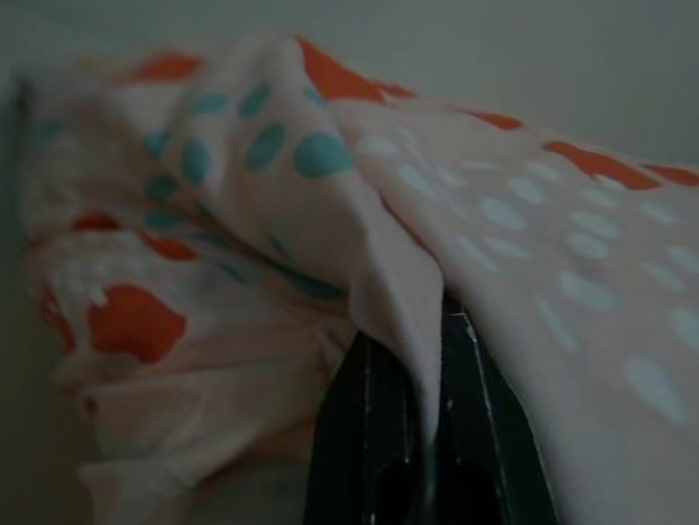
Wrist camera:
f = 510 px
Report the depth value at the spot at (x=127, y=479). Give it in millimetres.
98 millimeters.
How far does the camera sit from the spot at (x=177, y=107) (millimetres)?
168 millimeters.
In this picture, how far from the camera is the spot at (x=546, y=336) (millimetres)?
93 millimeters.
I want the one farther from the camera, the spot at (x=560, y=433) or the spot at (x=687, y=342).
The spot at (x=687, y=342).
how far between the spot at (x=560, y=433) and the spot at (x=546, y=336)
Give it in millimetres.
22 millimeters.
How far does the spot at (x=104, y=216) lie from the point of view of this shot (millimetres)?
171 millimeters.
